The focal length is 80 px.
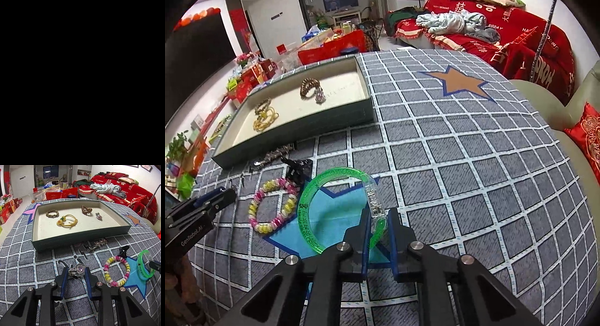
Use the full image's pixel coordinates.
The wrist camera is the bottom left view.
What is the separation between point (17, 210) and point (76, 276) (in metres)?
2.664

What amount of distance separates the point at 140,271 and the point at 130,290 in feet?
0.158

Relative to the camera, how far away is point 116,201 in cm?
100.7

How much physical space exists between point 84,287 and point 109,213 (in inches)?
11.83

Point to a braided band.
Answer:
(52, 213)

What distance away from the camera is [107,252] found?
17.1 centimetres

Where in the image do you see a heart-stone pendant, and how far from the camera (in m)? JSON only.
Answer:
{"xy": [77, 269], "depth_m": 0.130}

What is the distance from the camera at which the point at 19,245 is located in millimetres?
154

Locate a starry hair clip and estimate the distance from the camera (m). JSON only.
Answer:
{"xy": [98, 244], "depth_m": 0.174}

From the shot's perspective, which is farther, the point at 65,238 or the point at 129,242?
the point at 129,242

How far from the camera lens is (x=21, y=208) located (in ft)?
5.414

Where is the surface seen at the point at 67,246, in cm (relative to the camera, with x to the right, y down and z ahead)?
(-2.8, 0.3, 16.7)

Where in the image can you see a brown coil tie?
(86, 210)

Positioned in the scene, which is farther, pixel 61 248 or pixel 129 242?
pixel 129 242

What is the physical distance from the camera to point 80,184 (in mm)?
1996

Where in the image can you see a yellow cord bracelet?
(67, 221)

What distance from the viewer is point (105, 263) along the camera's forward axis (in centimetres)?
15.1

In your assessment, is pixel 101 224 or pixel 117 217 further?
pixel 117 217

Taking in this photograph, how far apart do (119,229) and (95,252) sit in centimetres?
10.7

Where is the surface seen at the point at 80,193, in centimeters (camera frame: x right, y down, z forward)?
(1.2, -170.1, 206.9)

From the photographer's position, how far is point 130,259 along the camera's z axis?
0.166 meters

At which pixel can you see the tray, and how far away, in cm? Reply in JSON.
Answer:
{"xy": [75, 239], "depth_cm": 16.4}

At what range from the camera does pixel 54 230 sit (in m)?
0.196
